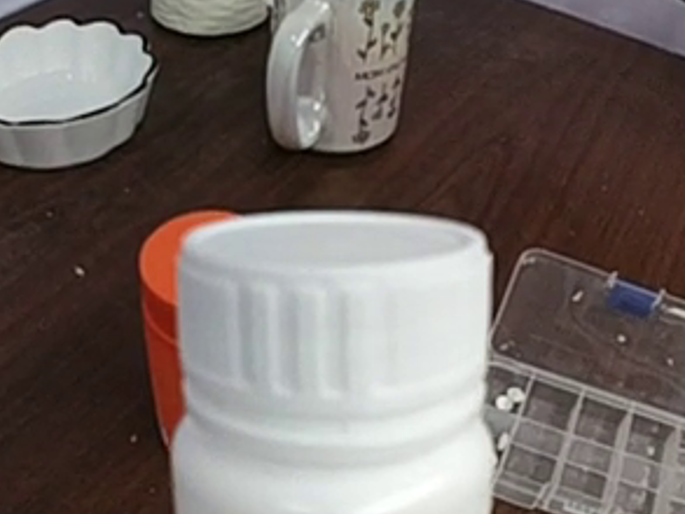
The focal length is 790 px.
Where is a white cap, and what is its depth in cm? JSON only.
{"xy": [316, 311], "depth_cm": 6.0}
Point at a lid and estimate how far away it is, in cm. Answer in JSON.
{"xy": [583, 323], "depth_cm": 40.0}
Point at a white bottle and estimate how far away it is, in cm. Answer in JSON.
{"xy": [333, 440], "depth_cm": 6.1}
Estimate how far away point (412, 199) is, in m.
0.478
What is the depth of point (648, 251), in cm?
45.2
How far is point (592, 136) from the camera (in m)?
0.549
